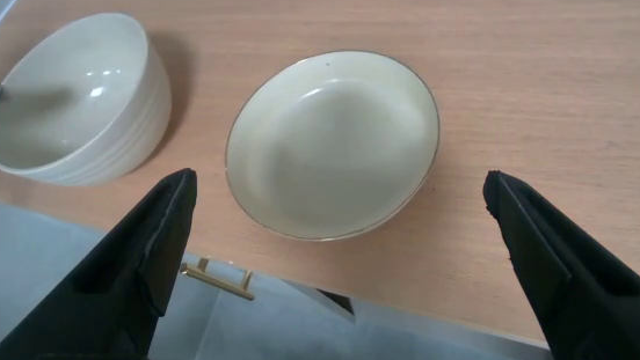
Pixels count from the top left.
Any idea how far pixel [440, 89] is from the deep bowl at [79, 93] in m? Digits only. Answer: 0.296
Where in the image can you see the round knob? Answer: no round knob in view
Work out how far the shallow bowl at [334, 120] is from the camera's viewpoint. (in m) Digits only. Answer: 0.275
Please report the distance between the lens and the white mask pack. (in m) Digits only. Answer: no white mask pack in this image
